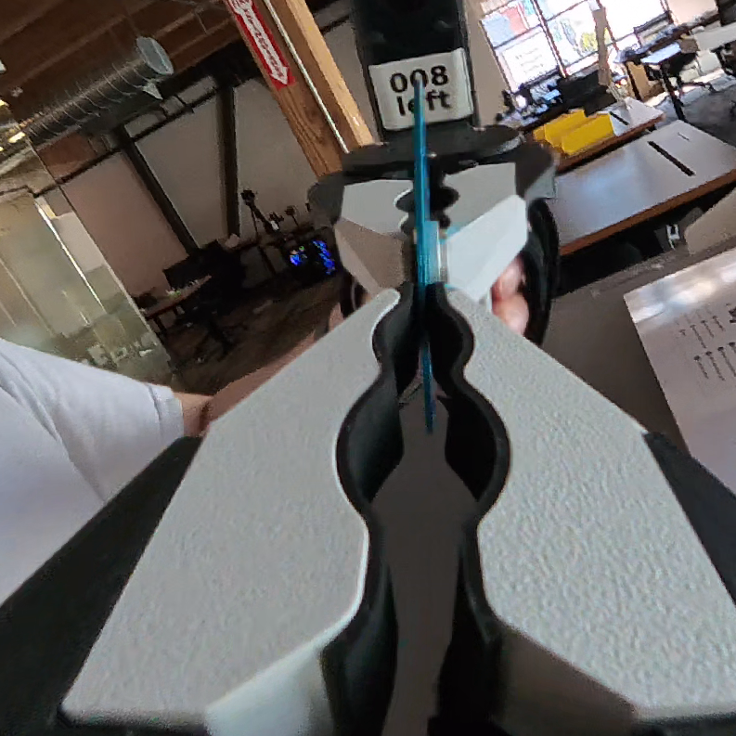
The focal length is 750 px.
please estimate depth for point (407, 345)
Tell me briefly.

Depth: 12.6 centimeters.

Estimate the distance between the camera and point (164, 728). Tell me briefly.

About 6.6 centimeters from the camera.

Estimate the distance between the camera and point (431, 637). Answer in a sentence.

I'd say 29.4 centimeters.

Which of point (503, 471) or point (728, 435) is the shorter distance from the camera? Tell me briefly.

Point (503, 471).

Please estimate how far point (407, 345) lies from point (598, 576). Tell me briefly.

Estimated: 6.0 centimeters.

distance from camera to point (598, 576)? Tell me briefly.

Around 7.4 centimeters.

